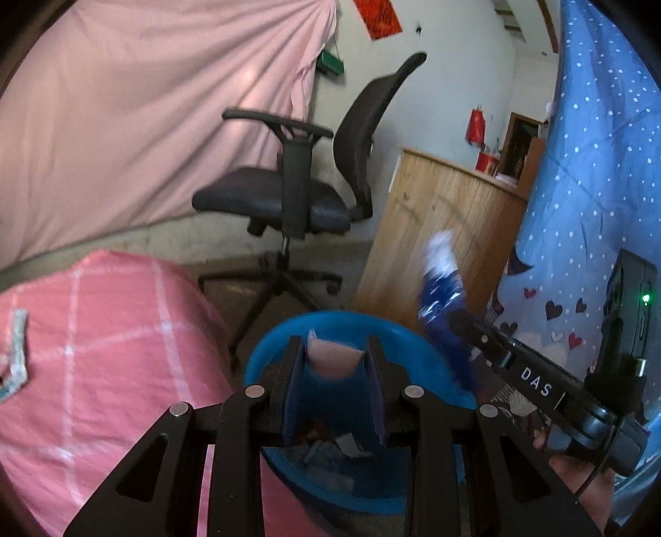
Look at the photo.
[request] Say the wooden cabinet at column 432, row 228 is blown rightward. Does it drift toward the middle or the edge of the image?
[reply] the edge
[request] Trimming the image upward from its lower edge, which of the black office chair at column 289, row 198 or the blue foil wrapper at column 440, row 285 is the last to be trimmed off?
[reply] the black office chair
